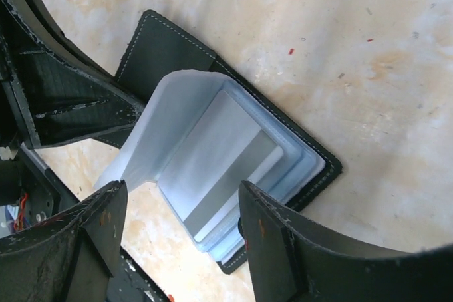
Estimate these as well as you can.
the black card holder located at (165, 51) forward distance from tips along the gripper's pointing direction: 0.094 m.
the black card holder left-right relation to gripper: Left.
